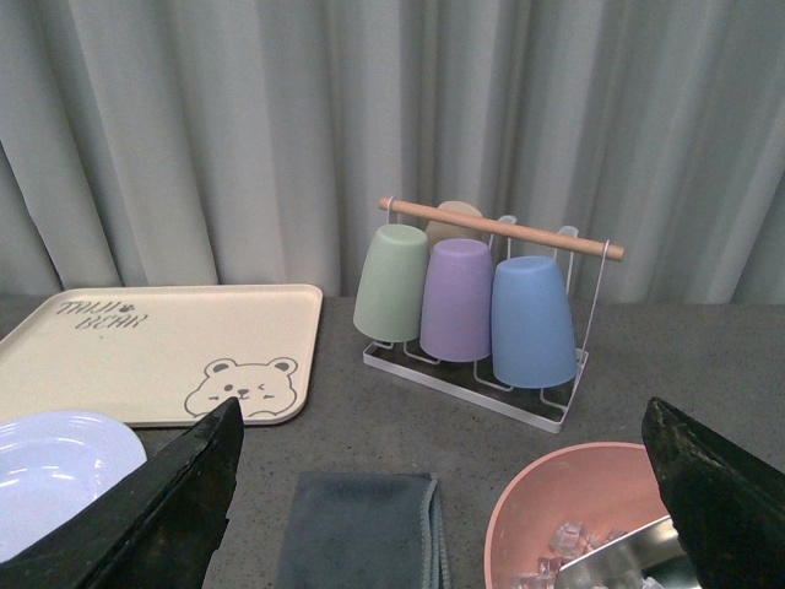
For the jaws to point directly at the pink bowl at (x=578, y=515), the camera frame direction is down.
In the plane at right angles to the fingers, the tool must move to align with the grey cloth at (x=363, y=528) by 3.1 cm left and 27.6 cm down.
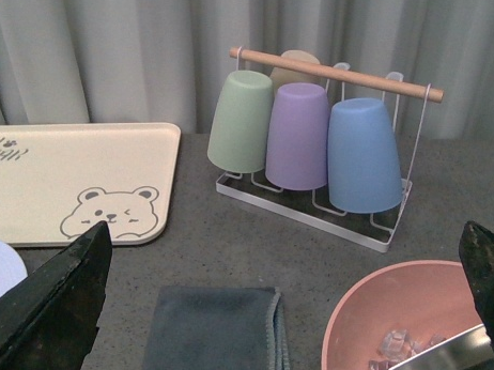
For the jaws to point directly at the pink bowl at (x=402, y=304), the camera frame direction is down.
